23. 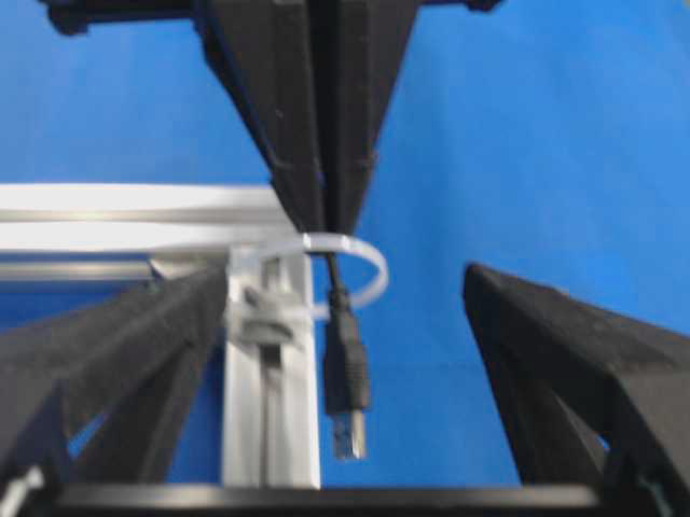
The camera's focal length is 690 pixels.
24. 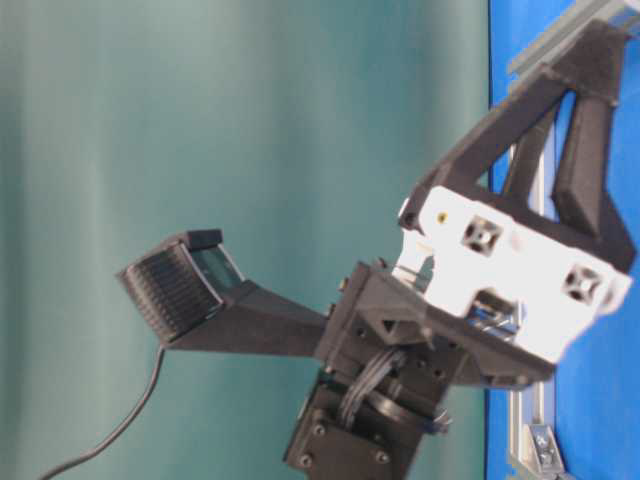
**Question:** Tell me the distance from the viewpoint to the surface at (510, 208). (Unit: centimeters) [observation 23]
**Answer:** Around 31.2 centimeters.

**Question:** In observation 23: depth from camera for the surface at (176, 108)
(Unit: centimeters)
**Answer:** Around 32.7 centimeters.

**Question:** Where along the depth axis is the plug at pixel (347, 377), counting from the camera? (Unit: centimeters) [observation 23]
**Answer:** Around 18.7 centimeters.

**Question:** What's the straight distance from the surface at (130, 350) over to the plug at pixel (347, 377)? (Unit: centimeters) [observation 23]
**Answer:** Around 9.4 centimeters.

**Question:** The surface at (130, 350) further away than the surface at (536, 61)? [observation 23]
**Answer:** Nope.

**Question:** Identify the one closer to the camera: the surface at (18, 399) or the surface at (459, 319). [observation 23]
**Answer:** The surface at (18, 399).

